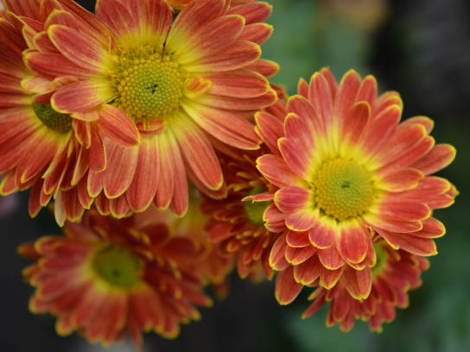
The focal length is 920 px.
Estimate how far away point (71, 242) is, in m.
0.222
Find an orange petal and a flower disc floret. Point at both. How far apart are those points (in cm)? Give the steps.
Orange petal: at (287, 286), depth ≈ 18.9 cm
Flower disc floret: at (148, 84), depth ≈ 19.0 cm
Gap in the image plane ≈ 5.1 cm
Depth gap = 19.0 − 18.9 = 0.1 cm
Straight-line distance = √(gap in the image plane² + depth gap²) = √(5.1² + 0.1²) = 5.1 cm
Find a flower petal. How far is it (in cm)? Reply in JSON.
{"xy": [224, 125], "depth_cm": 18.9}
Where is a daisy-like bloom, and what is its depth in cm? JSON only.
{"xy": [349, 183], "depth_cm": 19.9}
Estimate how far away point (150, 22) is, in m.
0.186
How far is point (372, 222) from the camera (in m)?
0.195
